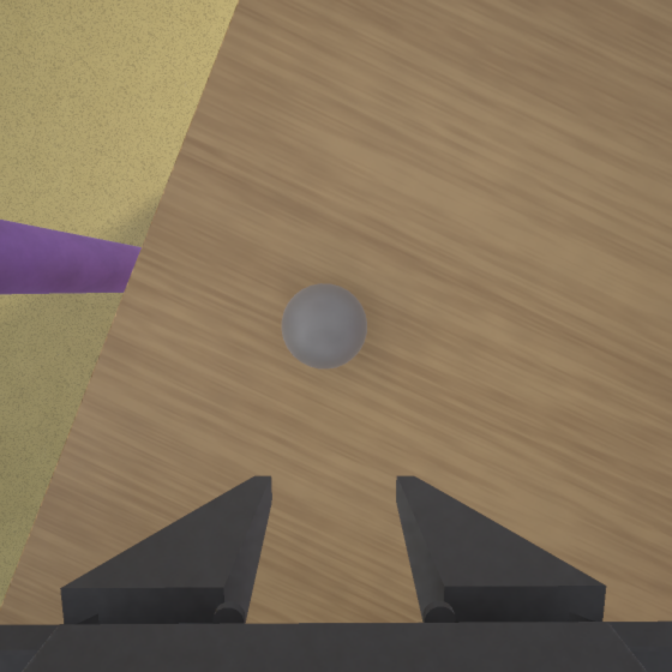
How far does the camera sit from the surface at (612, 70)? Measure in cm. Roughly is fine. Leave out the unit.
33
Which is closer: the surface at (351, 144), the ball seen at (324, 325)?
ball seen at (324, 325)
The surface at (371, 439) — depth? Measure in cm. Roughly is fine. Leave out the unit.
37
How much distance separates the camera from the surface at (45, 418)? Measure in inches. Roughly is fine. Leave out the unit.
41
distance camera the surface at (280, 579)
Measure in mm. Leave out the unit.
388
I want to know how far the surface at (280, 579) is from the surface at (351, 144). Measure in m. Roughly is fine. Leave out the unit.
0.39
